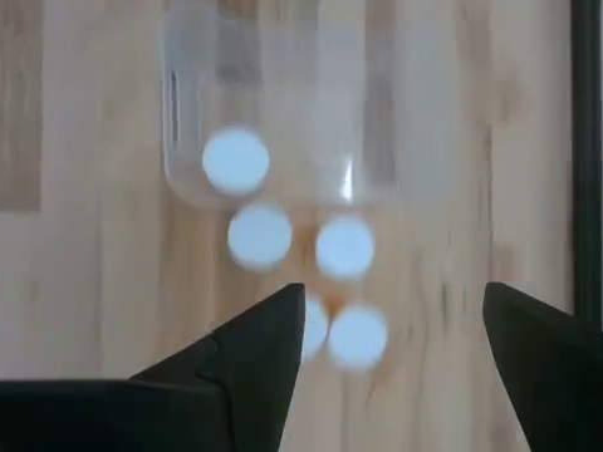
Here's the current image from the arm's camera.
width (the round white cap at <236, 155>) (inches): 1.8
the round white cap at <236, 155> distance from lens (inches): 11.1
